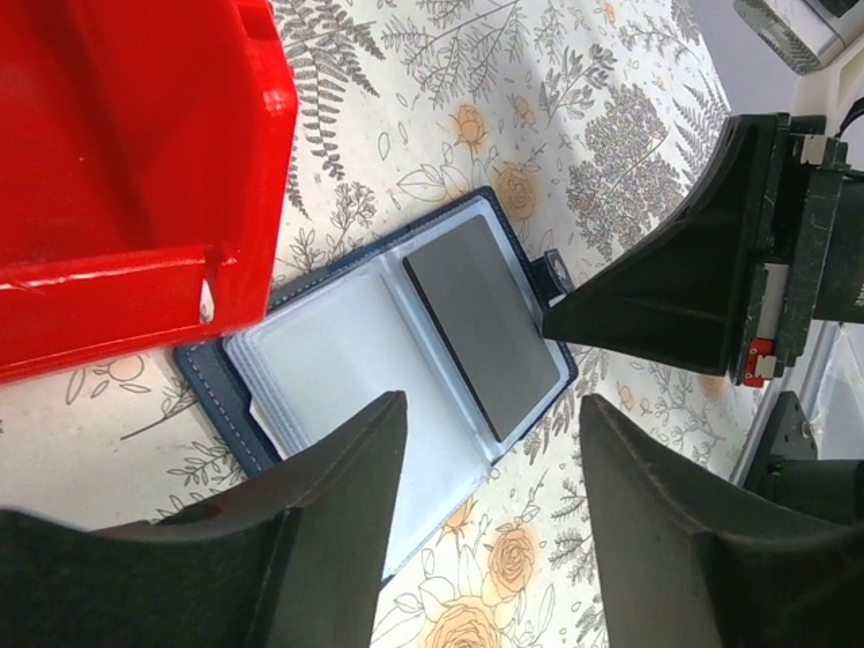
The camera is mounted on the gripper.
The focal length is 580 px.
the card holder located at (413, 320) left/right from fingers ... left: 31 mm
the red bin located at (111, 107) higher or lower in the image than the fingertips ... higher
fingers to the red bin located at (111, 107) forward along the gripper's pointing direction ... 68 mm
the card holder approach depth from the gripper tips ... 62 mm
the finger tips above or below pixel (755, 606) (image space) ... above
